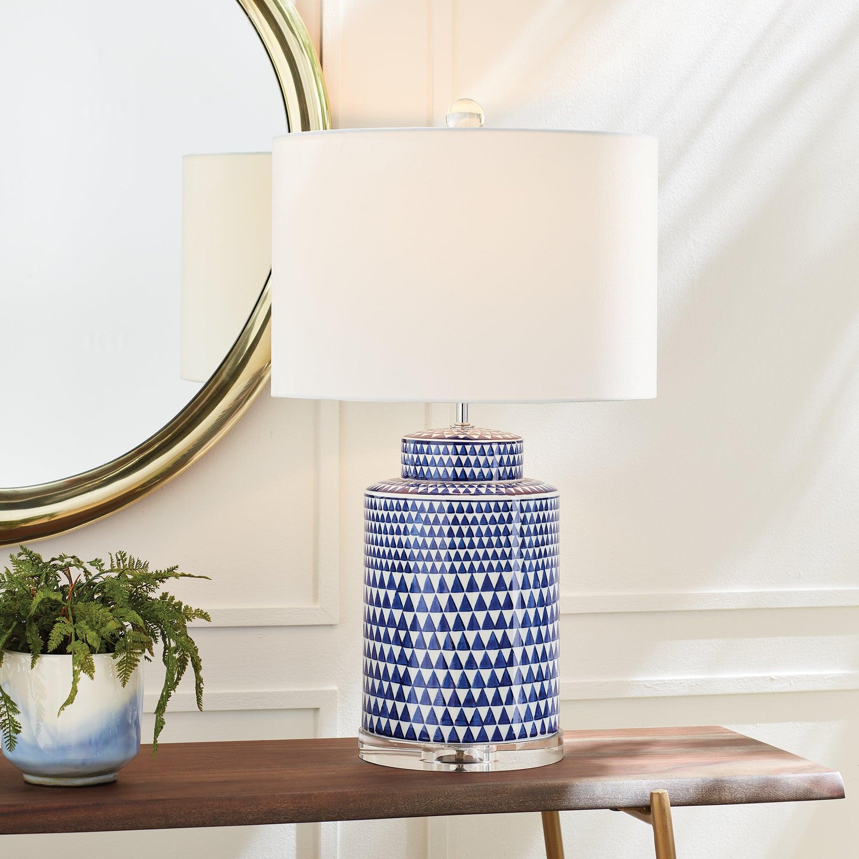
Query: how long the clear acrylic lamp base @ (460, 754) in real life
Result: 0.7 feet
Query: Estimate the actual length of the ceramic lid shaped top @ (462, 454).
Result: 0.4 feet
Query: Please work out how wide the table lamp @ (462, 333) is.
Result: 1.2 feet
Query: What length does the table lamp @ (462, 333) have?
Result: 2.1 feet
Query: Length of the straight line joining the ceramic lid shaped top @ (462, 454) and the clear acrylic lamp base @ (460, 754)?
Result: 1.0 feet
